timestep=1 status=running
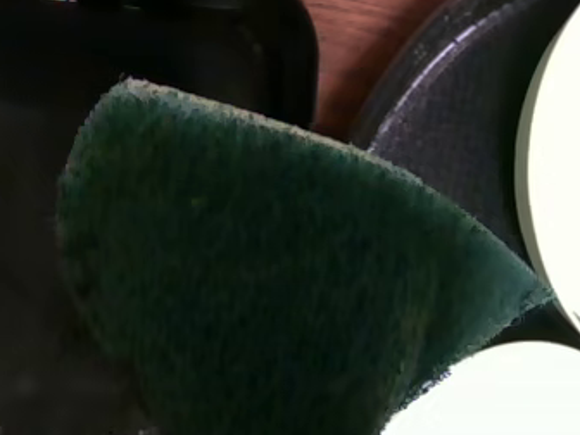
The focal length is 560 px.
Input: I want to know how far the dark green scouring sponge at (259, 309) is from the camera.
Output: 7.6 centimetres
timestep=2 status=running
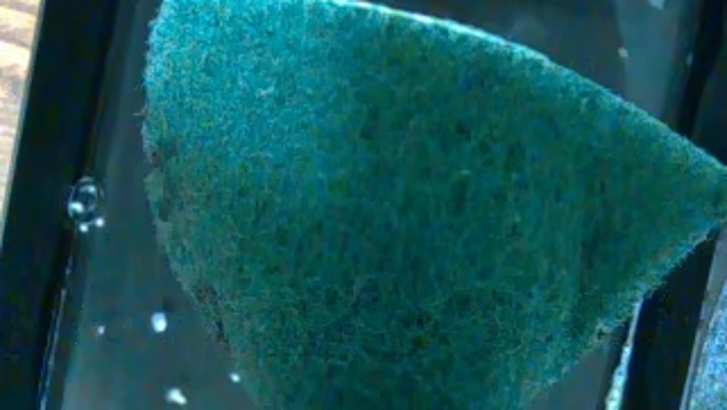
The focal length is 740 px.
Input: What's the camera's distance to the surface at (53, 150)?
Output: 20.9 centimetres
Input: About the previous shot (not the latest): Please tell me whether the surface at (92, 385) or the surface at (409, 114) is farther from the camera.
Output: The surface at (409, 114)
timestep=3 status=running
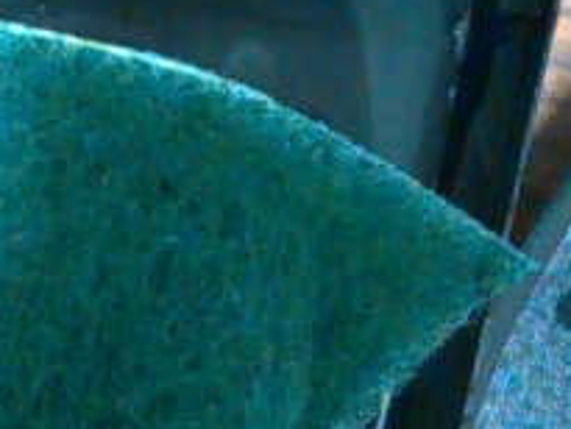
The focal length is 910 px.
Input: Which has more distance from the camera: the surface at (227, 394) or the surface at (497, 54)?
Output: The surface at (497, 54)
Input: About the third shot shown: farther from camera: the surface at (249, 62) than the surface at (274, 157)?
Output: Yes
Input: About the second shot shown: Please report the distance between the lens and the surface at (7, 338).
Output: 20.9 centimetres
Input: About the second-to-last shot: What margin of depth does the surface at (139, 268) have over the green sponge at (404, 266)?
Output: 16.5 centimetres
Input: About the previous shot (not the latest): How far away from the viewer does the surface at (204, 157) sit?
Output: 7.5 centimetres
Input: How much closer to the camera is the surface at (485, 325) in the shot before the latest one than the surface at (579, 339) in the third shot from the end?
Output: 17.3 centimetres
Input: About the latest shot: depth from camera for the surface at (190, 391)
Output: 6.7 centimetres
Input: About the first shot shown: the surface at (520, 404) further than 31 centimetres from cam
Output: No
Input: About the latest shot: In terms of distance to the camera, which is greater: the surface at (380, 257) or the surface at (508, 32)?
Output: The surface at (508, 32)
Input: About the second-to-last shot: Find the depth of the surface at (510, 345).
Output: 7.0 centimetres
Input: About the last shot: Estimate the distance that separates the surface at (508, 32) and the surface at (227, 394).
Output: 17.0 centimetres
